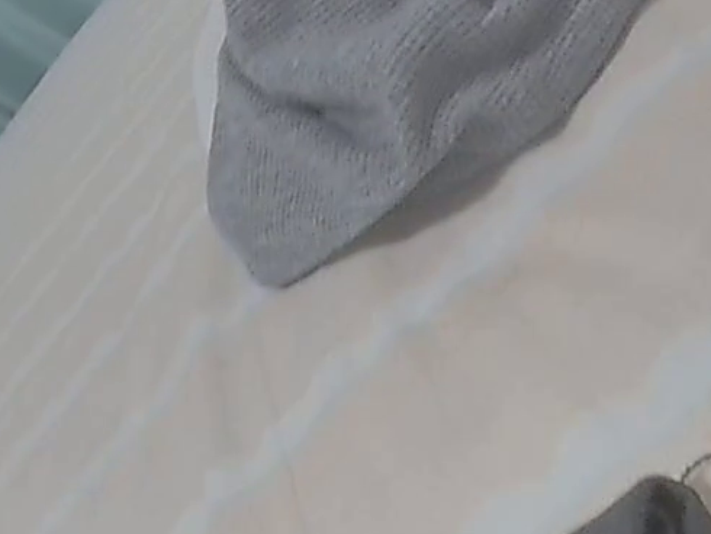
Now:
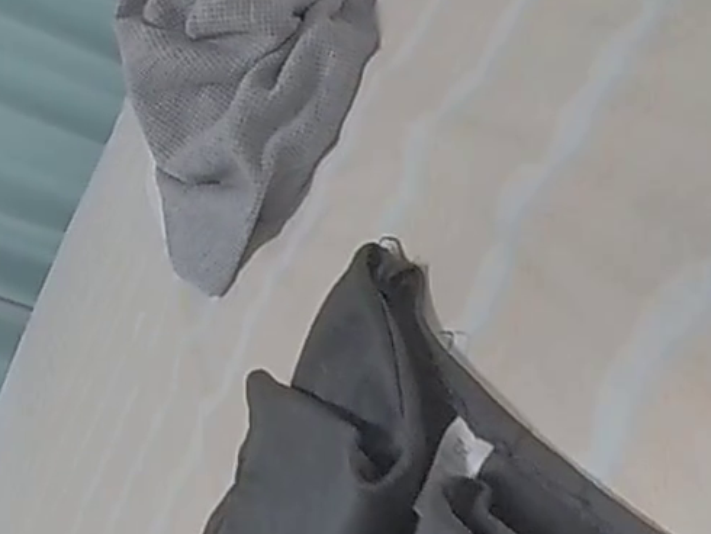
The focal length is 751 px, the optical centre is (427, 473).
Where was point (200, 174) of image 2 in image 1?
[304, 98]
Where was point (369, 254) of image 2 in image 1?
[667, 477]
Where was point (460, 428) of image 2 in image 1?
out of view
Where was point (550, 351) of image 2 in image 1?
out of view
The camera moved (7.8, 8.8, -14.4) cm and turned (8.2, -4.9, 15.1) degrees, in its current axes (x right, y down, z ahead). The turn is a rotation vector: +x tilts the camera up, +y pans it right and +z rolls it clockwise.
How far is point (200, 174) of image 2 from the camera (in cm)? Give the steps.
In image 1: (304, 98)
Lens distortion: too large to triangulate
Depth: about 37.9 cm
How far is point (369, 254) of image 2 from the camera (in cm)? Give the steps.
In image 1: (667, 477)
Lens distortion: small
Without the rotation = (667, 477) rotated by (-8.2, 4.9, -15.1) degrees = (747, 512)
Parallax in x = 747 - 369 = 378 px
Pixels from centre = 747 - 427 = 320 px
Depth = (focal length * move right - pixels from centre * move ahead) / parallax = (751 * 7.8 - 320 * (-14.4)) / 378 = (5857.8 - (-4608)) / 378 = 10465.8 / 378 = 27.7 cm
